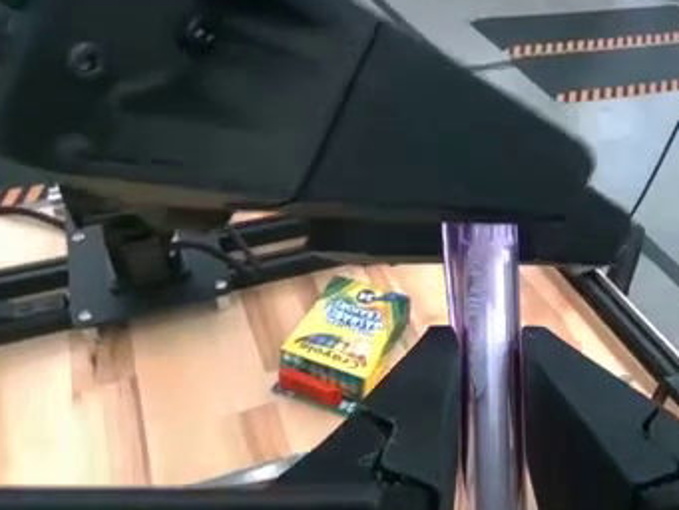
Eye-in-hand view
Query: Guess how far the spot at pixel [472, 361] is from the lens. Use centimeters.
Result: 10.4 cm
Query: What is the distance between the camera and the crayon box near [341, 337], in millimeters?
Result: 527 mm
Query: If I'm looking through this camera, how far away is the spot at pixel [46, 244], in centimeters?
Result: 66.1 cm
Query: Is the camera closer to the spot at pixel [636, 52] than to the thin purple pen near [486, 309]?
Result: no
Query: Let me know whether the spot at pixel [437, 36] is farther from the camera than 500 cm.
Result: no
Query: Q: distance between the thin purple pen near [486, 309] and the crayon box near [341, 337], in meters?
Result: 0.426 m
